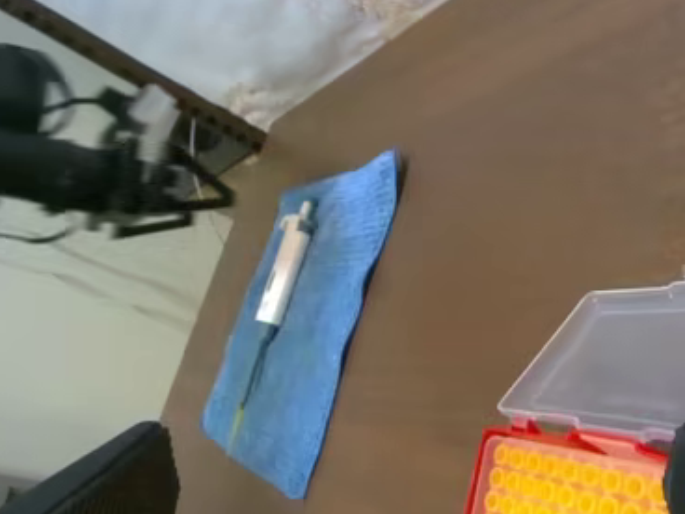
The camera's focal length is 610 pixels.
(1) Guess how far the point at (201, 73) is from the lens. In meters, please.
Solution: The point at (201, 73) sits about 0.967 meters away.
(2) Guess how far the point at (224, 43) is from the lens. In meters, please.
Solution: The point at (224, 43) sits about 0.853 meters away.
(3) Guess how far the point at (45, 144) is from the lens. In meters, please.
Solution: The point at (45, 144) sits about 0.542 meters away.
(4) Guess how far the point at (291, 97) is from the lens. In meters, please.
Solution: The point at (291, 97) sits about 0.929 meters away.
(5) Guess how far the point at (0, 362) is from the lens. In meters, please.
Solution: The point at (0, 362) sits about 1.591 meters away.
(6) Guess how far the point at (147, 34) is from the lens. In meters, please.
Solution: The point at (147, 34) sits about 0.908 meters away.
